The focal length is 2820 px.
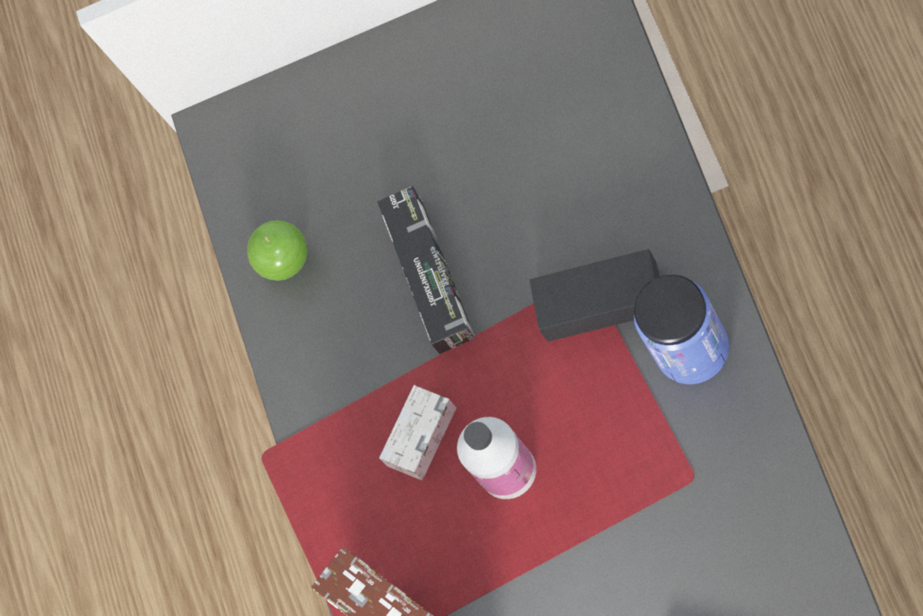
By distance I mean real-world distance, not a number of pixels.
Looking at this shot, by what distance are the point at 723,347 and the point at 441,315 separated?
340 mm

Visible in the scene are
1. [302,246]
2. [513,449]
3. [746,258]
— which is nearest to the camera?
[513,449]

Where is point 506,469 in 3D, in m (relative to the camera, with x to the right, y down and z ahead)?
(0.051, 0.182, 3.187)

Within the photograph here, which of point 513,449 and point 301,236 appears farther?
point 301,236

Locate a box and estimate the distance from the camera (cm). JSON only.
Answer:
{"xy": [591, 295], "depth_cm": 328.1}

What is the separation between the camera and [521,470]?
10.580 ft

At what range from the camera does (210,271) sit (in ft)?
14.667

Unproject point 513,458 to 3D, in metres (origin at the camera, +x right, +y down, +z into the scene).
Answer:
(0.058, 0.170, 3.183)

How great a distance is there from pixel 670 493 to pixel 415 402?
320mm

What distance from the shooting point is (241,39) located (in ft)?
11.322

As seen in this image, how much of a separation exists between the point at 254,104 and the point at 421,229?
0.310 m

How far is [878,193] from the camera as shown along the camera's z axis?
13.877 feet

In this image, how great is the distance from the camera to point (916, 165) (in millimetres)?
4229

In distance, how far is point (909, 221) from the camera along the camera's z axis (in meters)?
4.203

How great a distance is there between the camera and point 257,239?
3.398 m

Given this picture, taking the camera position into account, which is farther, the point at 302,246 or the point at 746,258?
the point at 746,258

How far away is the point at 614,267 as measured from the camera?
10.777 feet

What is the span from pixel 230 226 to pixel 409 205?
0.802ft
